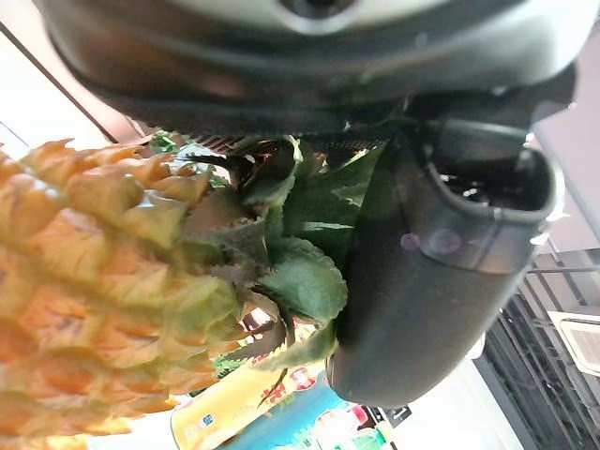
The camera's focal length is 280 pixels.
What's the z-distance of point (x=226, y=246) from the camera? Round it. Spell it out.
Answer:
Eight centimetres
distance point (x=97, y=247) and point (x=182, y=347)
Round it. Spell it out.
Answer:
Four centimetres
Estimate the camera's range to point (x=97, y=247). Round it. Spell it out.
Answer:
Seven centimetres
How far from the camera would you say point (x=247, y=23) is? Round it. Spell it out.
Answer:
Four centimetres
